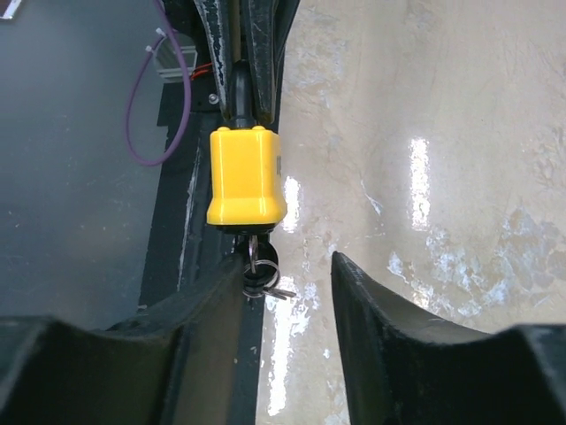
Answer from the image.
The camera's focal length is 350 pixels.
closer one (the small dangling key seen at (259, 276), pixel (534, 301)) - the small dangling key seen at (259, 276)
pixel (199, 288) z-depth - 101 millimeters
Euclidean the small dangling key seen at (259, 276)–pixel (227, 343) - 46 millimeters
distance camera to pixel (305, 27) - 468 millimeters
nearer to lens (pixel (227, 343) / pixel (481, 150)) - pixel (227, 343)
